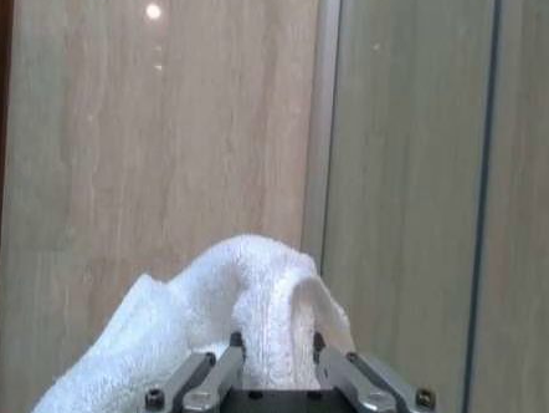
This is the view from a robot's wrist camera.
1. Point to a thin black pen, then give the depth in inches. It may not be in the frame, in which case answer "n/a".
n/a
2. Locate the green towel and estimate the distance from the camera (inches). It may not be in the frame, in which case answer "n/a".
n/a
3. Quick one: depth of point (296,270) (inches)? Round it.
Roughly 8 inches
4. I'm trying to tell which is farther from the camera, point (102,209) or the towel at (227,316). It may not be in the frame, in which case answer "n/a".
Point (102,209)
